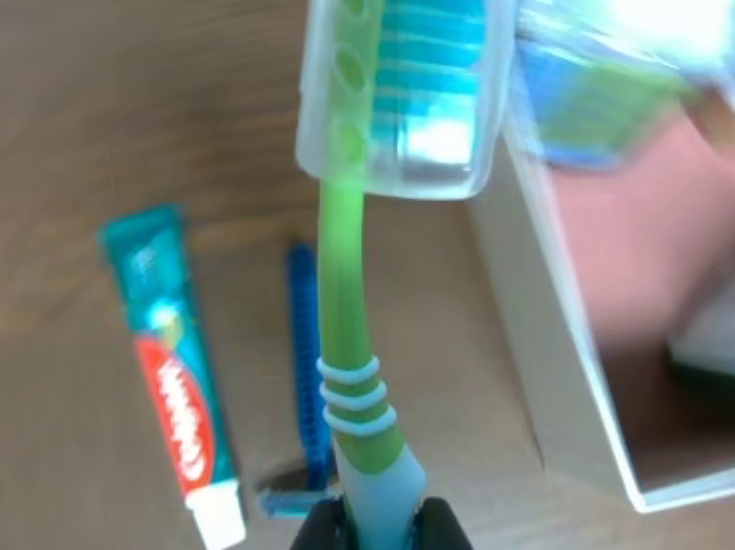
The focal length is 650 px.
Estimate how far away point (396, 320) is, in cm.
28.6
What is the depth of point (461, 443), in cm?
27.9
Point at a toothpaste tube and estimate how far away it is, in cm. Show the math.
Pixel: (144, 239)
Edge pixels: (137, 215), (237, 542)
Size in pixels = √((237 - 137)² + (542 - 215)²) = 342 px
Real size ≈ 14.5 cm
Distance = focal length · real size / size in pixels = 650 · 14.5 / 342 = 27.6 cm
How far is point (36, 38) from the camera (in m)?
0.30
